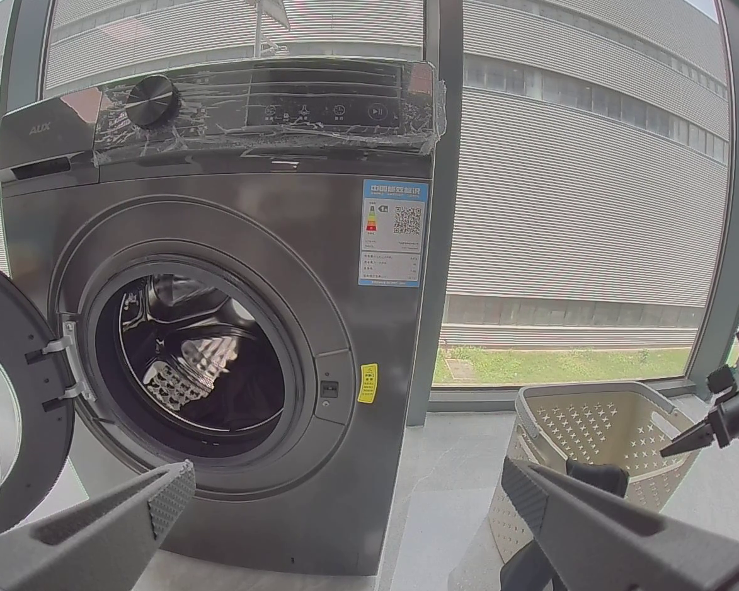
Checking the surface at (290,11) against the surface at (404,159), the one with less depth is the surface at (404,159).
Depth-wise, of the surface at (174,45) and the surface at (521,402), the nearer is the surface at (521,402).
The surface at (575,154) sits 91.7 cm from the camera.
The segment joining the surface at (404,159) and the surface at (521,402) has a length of 50.7 cm.
Measured in 3D, the distance from the surface at (174,45) to the surface at (290,11) is 38.7 cm.
The direct distance between the surface at (575,154) and the surface at (84,206) works out to 123.2 cm.
The surface at (84,206) lies at roughly 30.3 cm from the camera.
